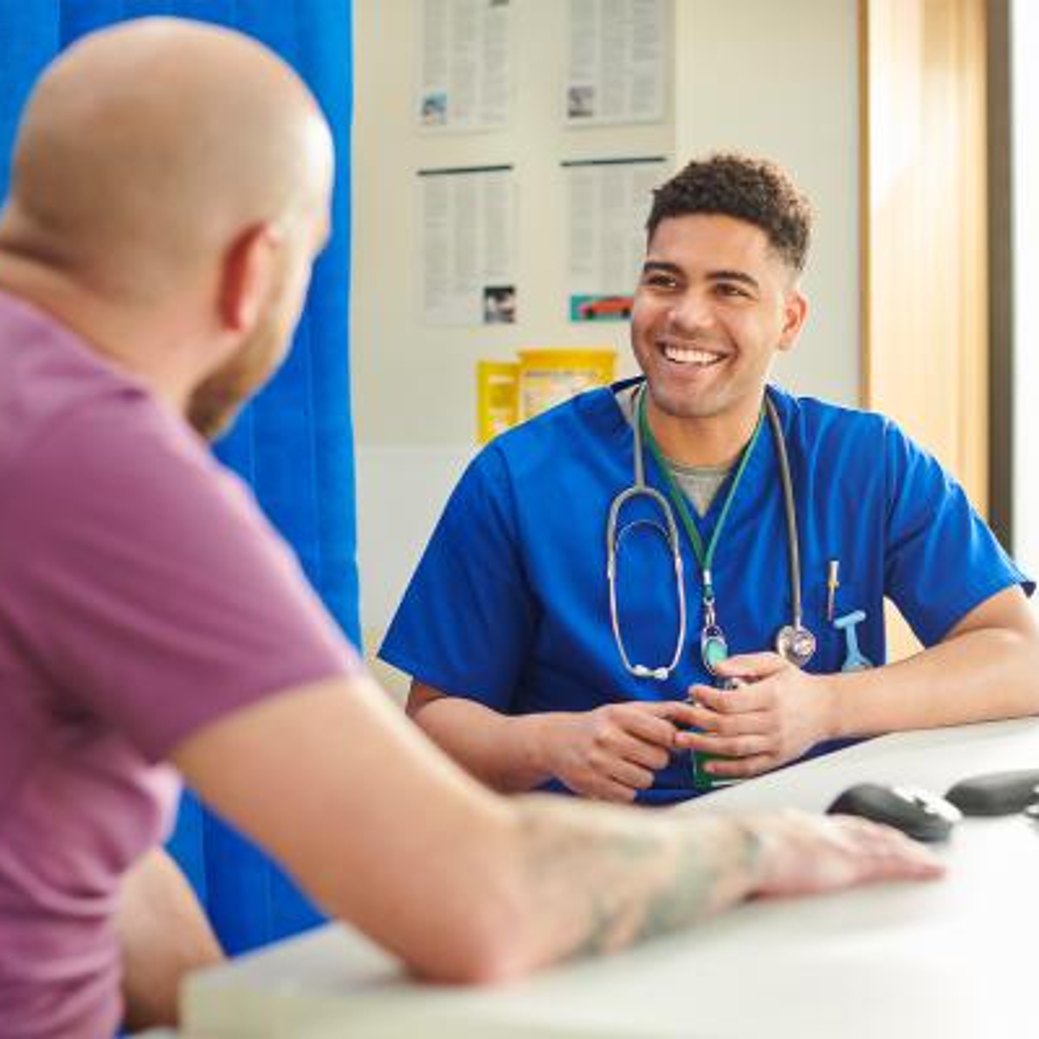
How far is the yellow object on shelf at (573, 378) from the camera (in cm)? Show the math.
Endpoints: (518, 378), (614, 378)
True size ≈ 19.3 cm
Size in pixels = 614 - 518 = 96 px
Focal length ≈ 1840 px
Depth = focal length × true size / size in pixels = 1840 × 19.3 / 96 = 369.9 cm
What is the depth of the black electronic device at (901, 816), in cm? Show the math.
Endpoints: (840, 792), (955, 827)
True size ≈ 8.2 cm
Size in pixels = √((955 - 840)² + (827 - 792)²) = 120 px
Depth = focal length × true size / size in pixels = 1840 × 8.2 / 120 = 125.7 cm
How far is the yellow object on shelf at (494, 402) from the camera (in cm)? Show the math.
Endpoints: (483, 360), (482, 445)
True size ≈ 17.6 cm
Size in pixels = √((483 - 482)² + (445 - 360)²) = 85 px
Depth = focal length × true size / size in pixels = 1840 × 17.6 / 85 = 381.0 cm
